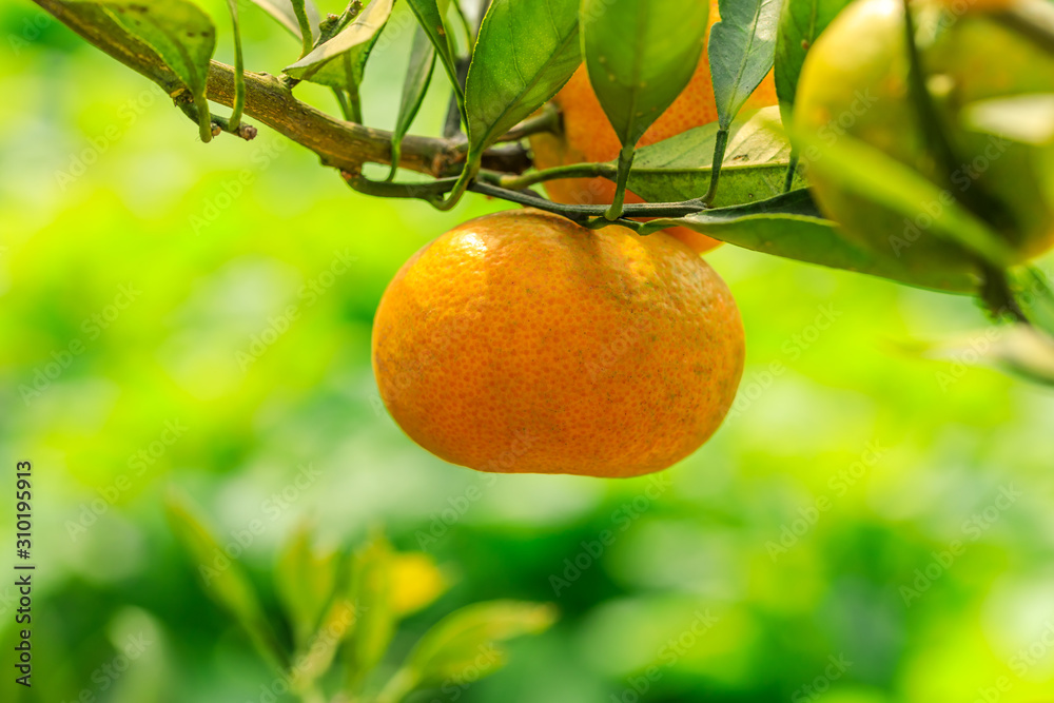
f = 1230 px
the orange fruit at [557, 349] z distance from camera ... 21.4 cm
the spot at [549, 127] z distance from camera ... 25.0 cm
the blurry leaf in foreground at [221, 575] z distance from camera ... 30.2 cm
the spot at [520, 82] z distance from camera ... 21.1 cm
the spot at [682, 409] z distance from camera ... 22.5 cm
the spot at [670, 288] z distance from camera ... 22.0 cm
